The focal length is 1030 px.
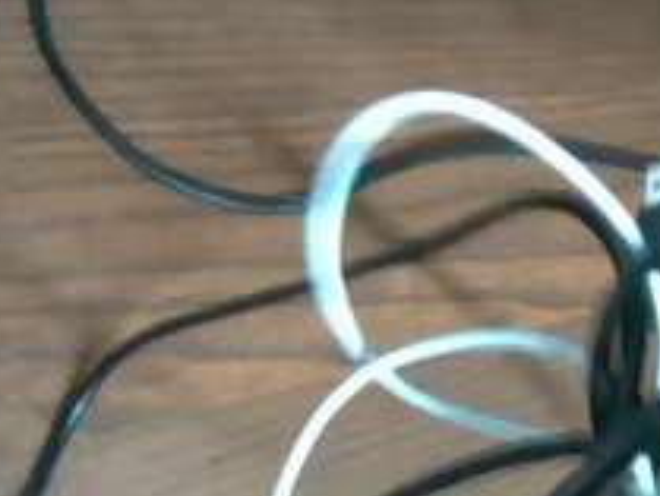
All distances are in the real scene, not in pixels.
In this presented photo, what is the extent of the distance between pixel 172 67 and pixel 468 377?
0.481 feet

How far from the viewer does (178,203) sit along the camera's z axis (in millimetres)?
338

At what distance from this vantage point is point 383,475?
34.8 cm

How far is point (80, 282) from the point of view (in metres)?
0.320

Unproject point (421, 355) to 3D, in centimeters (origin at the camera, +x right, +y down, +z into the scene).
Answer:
(3.3, 3.8, 36.4)

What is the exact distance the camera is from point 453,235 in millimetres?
379

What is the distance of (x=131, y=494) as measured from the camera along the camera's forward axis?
31.3cm

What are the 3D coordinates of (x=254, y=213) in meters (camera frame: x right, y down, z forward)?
(-0.024, -0.011, 0.348)

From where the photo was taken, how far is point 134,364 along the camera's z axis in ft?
1.054

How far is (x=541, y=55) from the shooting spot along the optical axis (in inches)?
16.28

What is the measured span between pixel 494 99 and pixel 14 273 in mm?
189

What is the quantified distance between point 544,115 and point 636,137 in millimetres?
48

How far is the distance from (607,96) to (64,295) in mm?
235

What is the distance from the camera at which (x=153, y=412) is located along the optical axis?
0.320 m

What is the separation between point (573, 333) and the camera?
0.395 m

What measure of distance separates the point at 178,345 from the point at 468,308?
0.359 ft

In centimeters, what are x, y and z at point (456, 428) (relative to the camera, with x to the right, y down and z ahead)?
(4.6, 6.5, 36.4)

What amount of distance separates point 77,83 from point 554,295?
0.187 metres
